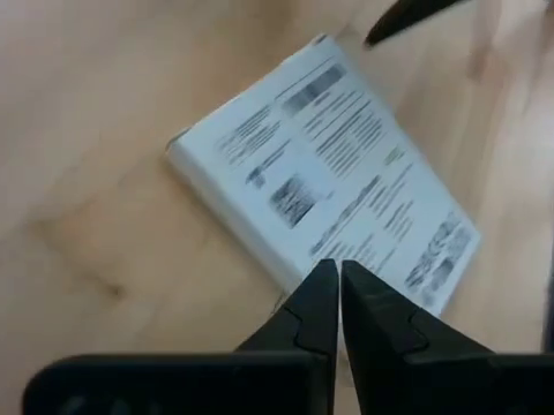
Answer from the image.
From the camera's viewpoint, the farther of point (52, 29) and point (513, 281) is point (513, 281).
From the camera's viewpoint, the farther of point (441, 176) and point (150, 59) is point (441, 176).
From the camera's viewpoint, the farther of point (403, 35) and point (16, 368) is point (403, 35).
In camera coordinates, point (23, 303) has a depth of 0.102 metres.
